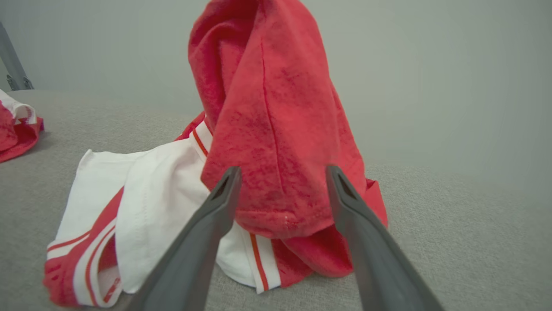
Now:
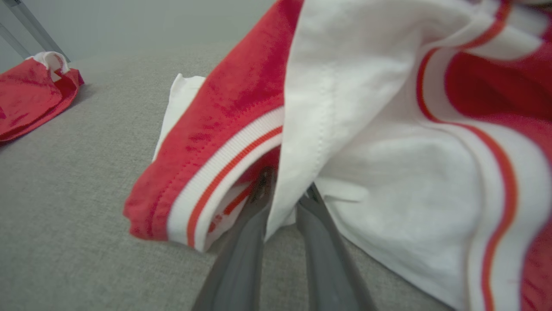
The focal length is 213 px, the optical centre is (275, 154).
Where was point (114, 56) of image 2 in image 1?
[81, 103]
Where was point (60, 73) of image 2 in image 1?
[25, 122]
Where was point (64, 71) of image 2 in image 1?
[29, 121]
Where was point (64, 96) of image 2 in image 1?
[19, 142]
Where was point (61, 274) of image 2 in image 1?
out of view
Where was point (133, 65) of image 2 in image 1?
[99, 122]
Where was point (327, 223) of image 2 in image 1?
on the gripper
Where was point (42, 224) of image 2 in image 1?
out of view
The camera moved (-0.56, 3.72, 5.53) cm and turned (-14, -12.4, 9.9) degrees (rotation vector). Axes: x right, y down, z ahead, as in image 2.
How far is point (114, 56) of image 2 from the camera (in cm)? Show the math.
In image 1: (81, 103)
Lens distortion: too large to triangulate
Estimated depth ≈ 35.9 cm
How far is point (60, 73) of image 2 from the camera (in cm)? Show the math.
In image 1: (25, 122)
Lens distortion: too large to triangulate
Estimated depth ≈ 22.3 cm
